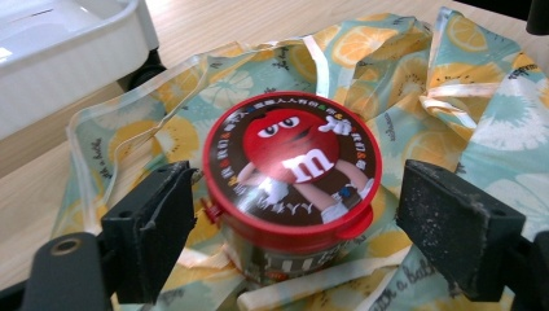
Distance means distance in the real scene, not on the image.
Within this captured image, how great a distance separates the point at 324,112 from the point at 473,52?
0.423ft

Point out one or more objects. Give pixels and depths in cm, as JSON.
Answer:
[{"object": "red-lidded tub", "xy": [291, 170], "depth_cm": 9.7}]

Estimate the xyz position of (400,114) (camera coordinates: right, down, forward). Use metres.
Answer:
(0.083, -0.027, 0.184)

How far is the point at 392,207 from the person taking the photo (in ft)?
0.490

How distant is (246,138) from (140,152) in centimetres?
10.6

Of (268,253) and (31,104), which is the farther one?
(31,104)

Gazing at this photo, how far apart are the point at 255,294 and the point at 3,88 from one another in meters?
0.159

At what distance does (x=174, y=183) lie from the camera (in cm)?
8.6

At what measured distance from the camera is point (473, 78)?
0.157m

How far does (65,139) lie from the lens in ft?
0.671

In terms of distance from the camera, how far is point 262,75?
20.8 centimetres

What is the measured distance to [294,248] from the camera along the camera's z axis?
91 mm

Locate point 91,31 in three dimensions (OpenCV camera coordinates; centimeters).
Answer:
(-10.3, -7.0, 15.7)

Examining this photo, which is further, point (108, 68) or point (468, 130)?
point (108, 68)

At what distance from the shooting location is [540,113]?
11.2cm

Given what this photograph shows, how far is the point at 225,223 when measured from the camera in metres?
0.097

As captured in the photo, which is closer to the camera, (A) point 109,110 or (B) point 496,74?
(B) point 496,74

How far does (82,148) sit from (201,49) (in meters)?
0.159
